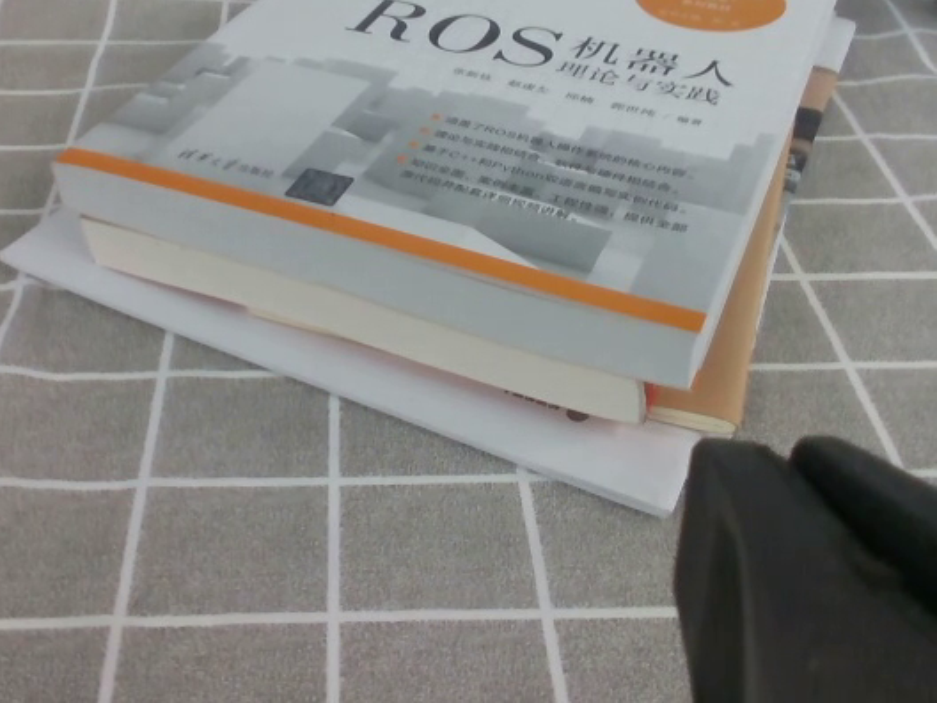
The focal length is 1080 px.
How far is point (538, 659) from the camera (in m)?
0.230
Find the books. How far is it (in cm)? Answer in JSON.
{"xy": [478, 153], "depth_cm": 29.6}
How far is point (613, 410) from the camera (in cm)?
25.9
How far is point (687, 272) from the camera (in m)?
0.250
